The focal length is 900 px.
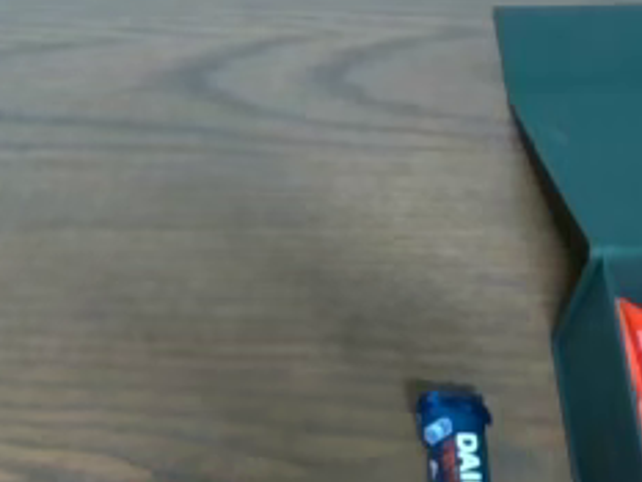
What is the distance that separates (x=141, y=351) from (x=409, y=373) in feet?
0.442

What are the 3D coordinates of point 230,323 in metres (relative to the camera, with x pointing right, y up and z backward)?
(-0.046, -0.043, -0.457)

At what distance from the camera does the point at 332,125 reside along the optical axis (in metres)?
0.532

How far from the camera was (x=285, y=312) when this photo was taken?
1.513 feet

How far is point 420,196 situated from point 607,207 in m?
0.116

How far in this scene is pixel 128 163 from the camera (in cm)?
51.7

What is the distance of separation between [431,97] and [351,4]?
0.093 meters

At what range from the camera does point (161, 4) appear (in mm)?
593

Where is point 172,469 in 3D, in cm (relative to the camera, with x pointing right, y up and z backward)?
(-7.0, -10.8, -41.3)

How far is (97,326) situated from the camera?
1.500ft

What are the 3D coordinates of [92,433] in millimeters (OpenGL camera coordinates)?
(-110, -93, -423)

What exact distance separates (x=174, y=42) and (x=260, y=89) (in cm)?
6.7

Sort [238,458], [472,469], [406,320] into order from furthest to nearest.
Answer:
[406,320]
[238,458]
[472,469]

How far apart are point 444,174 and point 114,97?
0.202 meters

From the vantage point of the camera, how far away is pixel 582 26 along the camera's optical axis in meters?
0.576

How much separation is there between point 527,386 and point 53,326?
0.242 meters

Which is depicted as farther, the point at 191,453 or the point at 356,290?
the point at 356,290

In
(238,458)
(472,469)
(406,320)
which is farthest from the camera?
(406,320)

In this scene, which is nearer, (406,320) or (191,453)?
(191,453)

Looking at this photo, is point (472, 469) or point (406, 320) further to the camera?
point (406, 320)

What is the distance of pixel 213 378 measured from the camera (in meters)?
0.439

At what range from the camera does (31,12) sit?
58.9 centimetres

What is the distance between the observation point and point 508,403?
0.431 metres
